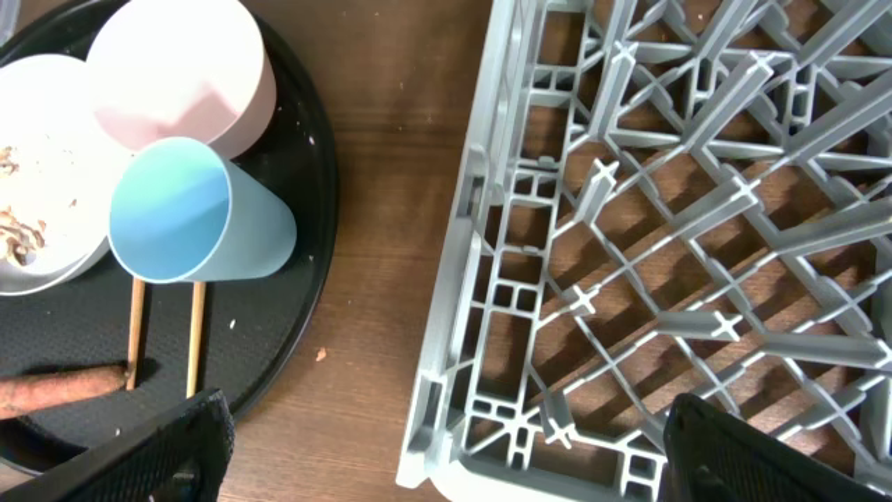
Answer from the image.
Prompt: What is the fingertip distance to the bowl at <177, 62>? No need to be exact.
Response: 35 cm

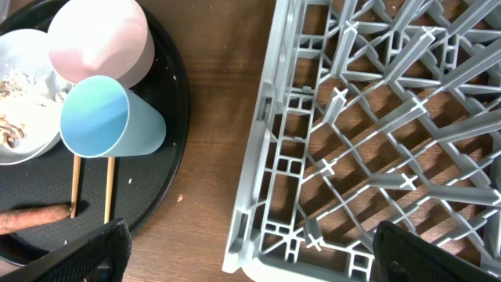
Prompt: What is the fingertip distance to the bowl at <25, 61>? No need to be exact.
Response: 45 cm

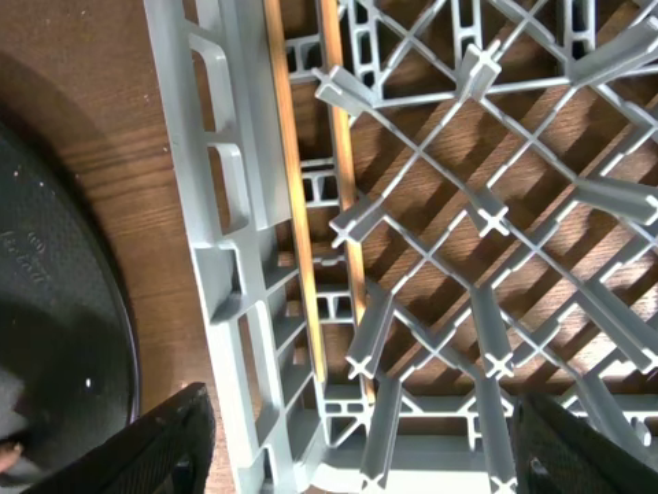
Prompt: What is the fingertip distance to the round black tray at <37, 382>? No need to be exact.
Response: 33 cm

